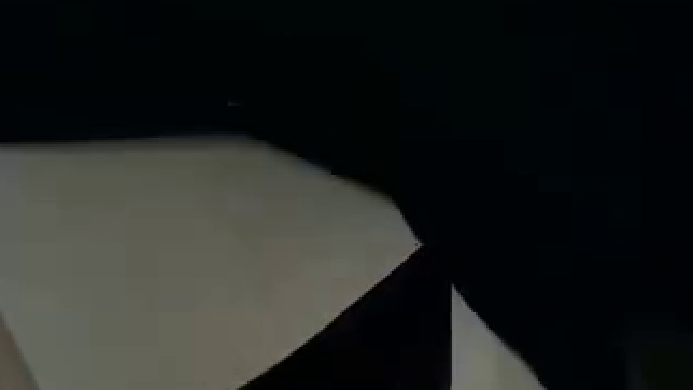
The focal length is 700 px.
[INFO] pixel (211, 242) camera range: 13.3 centimetres
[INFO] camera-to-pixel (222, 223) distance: 13.1 centimetres
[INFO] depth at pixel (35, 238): 13.7 centimetres
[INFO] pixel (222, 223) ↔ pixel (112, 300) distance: 2.8 centimetres
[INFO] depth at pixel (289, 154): 12.3 centimetres
